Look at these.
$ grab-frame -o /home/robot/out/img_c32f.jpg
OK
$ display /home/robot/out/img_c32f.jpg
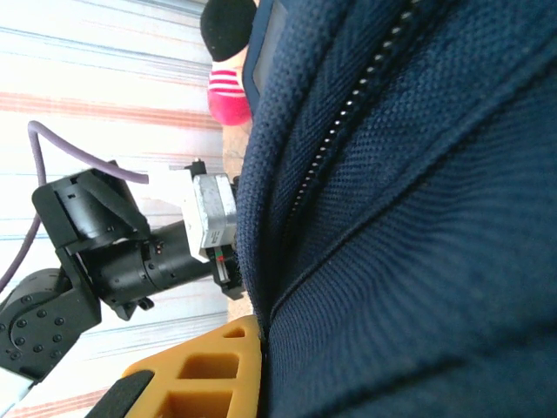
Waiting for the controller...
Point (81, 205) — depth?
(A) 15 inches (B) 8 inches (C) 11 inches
(C) 11 inches
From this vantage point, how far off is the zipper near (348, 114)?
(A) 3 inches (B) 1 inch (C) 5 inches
(A) 3 inches
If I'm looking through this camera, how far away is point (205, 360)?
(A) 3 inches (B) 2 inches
(A) 3 inches
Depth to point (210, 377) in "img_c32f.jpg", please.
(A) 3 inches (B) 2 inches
(A) 3 inches
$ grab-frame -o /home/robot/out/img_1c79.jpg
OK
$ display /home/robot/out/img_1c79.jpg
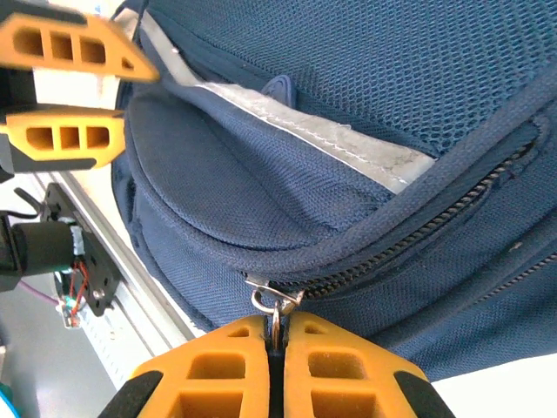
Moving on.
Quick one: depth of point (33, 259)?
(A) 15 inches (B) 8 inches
(A) 15 inches
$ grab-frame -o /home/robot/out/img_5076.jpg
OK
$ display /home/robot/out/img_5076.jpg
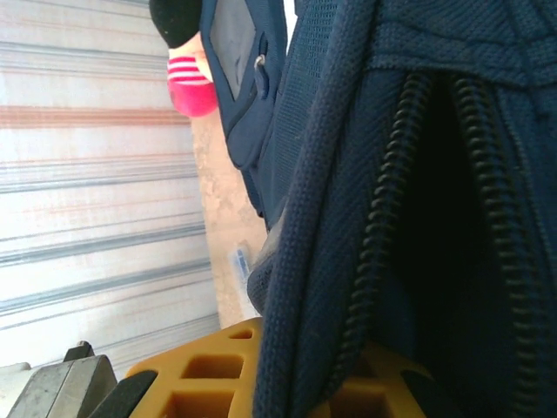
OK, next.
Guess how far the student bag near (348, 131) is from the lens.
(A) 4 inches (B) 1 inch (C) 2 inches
(C) 2 inches
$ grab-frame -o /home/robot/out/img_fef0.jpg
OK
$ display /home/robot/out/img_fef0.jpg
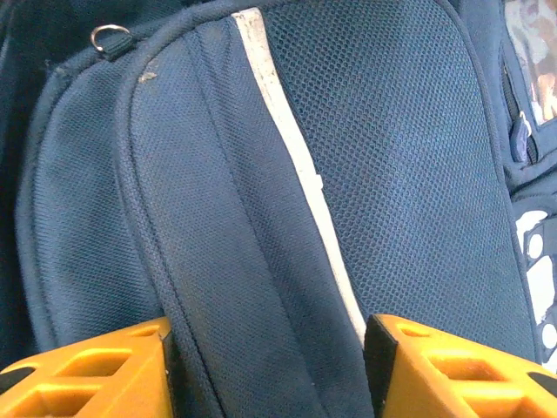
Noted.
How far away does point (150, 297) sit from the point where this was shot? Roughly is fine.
4 inches.
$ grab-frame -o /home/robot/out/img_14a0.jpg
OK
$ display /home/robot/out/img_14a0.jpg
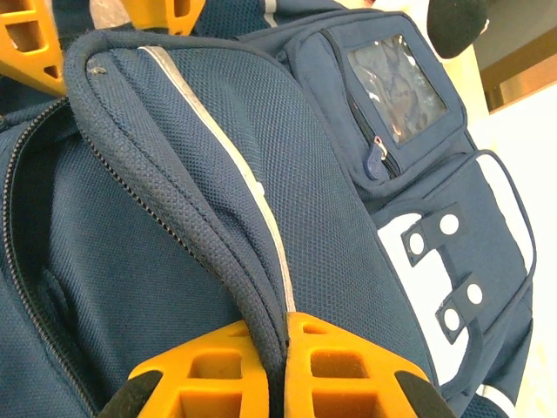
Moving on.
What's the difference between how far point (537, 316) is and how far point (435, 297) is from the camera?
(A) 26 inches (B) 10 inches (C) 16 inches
(B) 10 inches
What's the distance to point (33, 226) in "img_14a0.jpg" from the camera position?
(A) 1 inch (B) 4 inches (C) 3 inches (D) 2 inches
(B) 4 inches
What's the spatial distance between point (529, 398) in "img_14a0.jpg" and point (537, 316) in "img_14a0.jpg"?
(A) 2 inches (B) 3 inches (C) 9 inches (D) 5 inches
(D) 5 inches
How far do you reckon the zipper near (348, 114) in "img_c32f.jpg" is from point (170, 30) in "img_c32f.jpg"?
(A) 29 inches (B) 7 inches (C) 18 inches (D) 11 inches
(A) 29 inches
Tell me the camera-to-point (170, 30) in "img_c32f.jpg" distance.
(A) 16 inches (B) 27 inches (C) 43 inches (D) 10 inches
(B) 27 inches
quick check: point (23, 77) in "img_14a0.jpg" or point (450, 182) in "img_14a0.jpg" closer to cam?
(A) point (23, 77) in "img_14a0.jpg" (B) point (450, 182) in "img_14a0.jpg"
(A) point (23, 77) in "img_14a0.jpg"
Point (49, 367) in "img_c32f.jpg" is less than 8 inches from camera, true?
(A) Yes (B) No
(B) No
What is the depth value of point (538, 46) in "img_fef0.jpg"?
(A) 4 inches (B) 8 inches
(B) 8 inches
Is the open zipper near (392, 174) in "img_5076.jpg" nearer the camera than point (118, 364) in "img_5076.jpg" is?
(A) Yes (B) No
(A) Yes
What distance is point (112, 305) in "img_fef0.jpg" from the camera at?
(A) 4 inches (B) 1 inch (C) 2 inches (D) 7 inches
(A) 4 inches
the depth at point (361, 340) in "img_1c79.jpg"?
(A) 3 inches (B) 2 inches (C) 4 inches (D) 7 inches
(A) 3 inches
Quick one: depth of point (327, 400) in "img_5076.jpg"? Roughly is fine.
2 inches.
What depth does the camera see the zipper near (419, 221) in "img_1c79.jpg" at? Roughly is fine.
3 inches.
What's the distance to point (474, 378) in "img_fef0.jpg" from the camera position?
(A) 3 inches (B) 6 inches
(A) 3 inches
